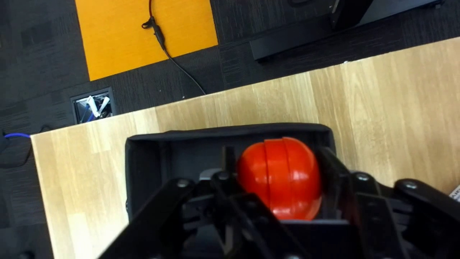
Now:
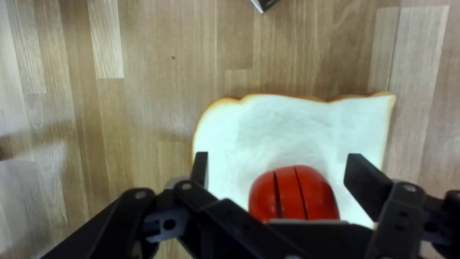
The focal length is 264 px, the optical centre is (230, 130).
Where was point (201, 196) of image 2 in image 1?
on the gripper
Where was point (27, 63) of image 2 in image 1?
out of view
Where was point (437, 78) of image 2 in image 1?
out of view
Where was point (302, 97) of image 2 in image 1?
out of view
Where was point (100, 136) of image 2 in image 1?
out of view
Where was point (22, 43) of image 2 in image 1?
out of view
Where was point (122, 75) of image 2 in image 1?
out of view
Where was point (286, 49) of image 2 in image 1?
out of view
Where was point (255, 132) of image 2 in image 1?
out of view
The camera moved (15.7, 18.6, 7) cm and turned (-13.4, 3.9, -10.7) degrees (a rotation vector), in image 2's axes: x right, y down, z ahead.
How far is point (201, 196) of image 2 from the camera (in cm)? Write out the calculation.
In image 1: it moves with the camera, so can't triangulate
Depth by eye ≈ 10.8 cm
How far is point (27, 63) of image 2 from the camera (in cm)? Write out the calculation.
In image 1: out of view, so can't triangulate
Depth by eye ≈ 23.1 cm
